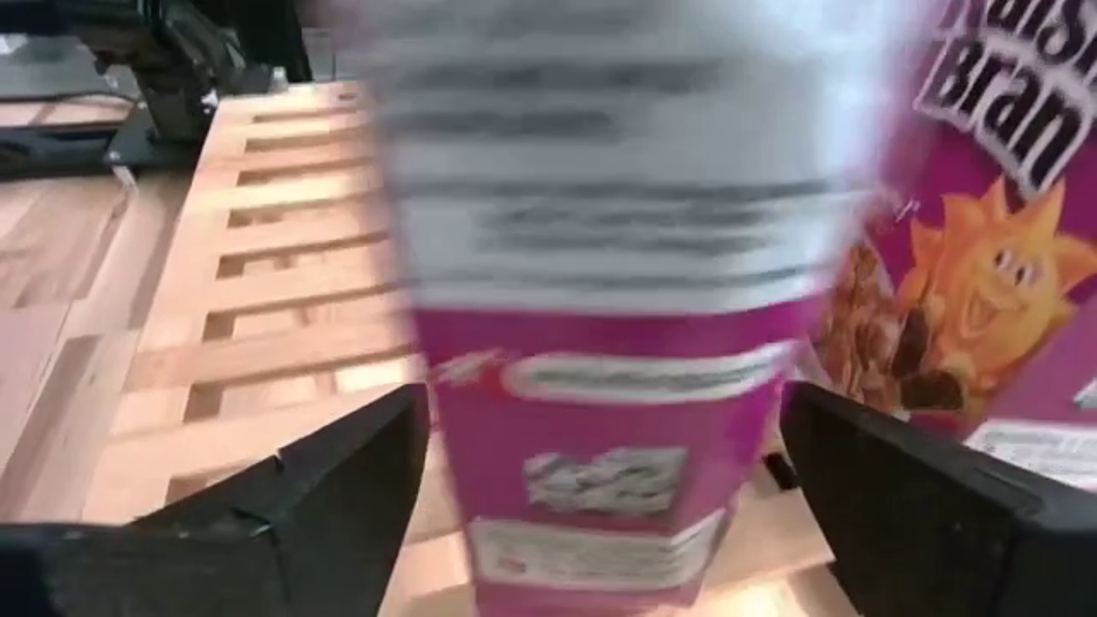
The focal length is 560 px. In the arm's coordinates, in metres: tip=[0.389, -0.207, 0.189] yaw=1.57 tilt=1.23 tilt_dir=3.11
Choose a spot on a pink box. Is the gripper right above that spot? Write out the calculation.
Pink box: pixel (600, 429)
Going straight down, the gripper lands at: (596, 474)
Offset right in the image ≈ -0.007 m
Offset up in the image ≈ -0.027 m (measured parallel to the ground, though from here the point appears above the landing spot)
Image right, in the arm's axes = (cos(yaw), sin(yaw)) = (cos(1.57), sin(1.57)) = (0.001, 1.000)
Image up, in the arm's axes = (-sin(yaw), cos(yaw)) = (-1.000, 0.001)
Move = offset right · image right + offset up · image up = -0.007 · (0.001, 1.000) + (-0.027) · (-1.000, 0.001) = (0.027, -0.007) m
New position = tip + move = (0.389, -0.207) + (0.027, -0.007) = (0.416, -0.214) m
Distance to move = √(0.027² + (-0.007)²) = 0.028 m
Lined up (within 0.02 m)? 0.028 ≥ 0.02, so no
